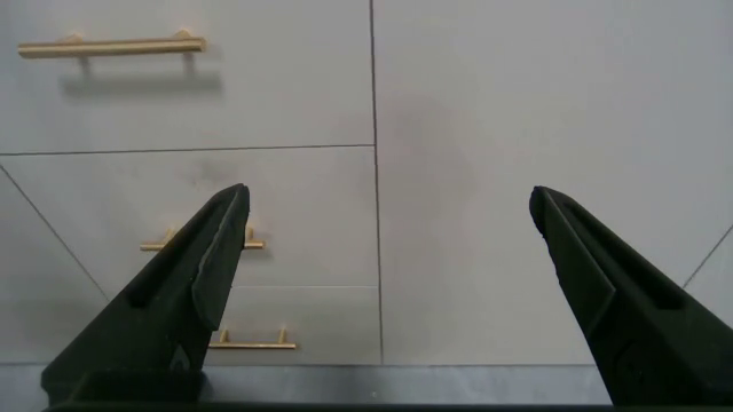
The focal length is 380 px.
Q1. What's the depth to the spot at pixel <209, 42>? Answer in a sentence.
A1. The spot at pixel <209, 42> is at a depth of 12.9 inches.

Q2. Calculate the distance from the spot at pixel <267, 120> to the spot at pixel <263, 302>. Answer in a sentence.
A2. Measured point to point, the spot at pixel <267, 120> and the spot at pixel <263, 302> are 13.4 inches apart.

Q3. Relative to the spot at pixel <459, 95>, how far back does the spot at pixel <449, 232> sit? Answer in a sentence.
A3. The depth offset of the spot at pixel <449, 232> relative to the spot at pixel <459, 95> is 5.6 inches.

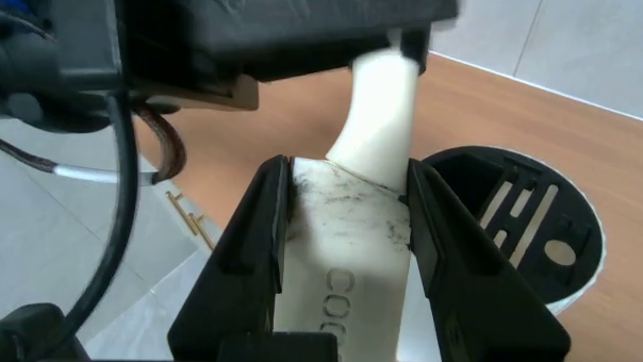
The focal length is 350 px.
Q4. What's the depth to the spot at pixel <73, 289>? Answer in a sentence.
A4. The spot at pixel <73, 289> is at a depth of 41.7 inches.

Q5. Calculate the distance from the spot at pixel <441, 297> to the spot at pixel <380, 253>. Answer in a sentence.
A5. Measured point to point, the spot at pixel <441, 297> and the spot at pixel <380, 253> are 1.3 inches apart.

Q6. Relative to the spot at pixel <525, 132>, how far back does the spot at pixel <440, 76> sit? Answer in a sentence.
A6. The depth offset of the spot at pixel <440, 76> relative to the spot at pixel <525, 132> is 5.8 inches.

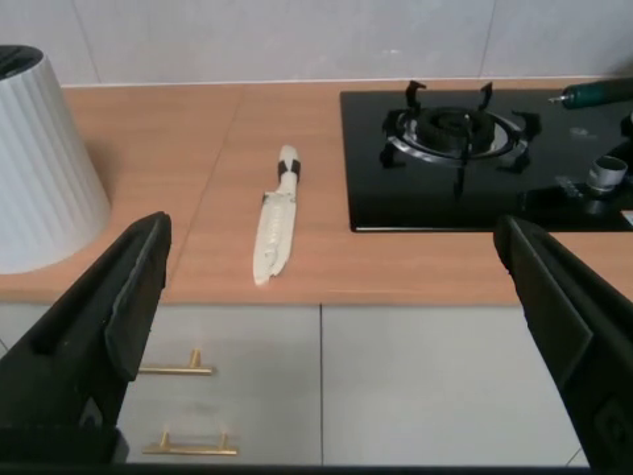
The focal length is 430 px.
Q7. What's the depth to the spot at pixel <7, 78>? Answer in a sentence.
A7. The spot at pixel <7, 78> is at a depth of 14.8 inches.

Q8. Calculate the distance from the spot at pixel <569, 234> to the spot at pixel <263, 265>. Answer in a sentence.
A8. Measured point to point, the spot at pixel <569, 234> and the spot at pixel <263, 265> are 14.3 inches apart.

Q9. Relative to the spot at pixel <298, 215>, how far back does the spot at pixel <294, 65> sit? Answer in a sentence.
A9. The depth offset of the spot at pixel <294, 65> relative to the spot at pixel <298, 215> is 14.8 inches.

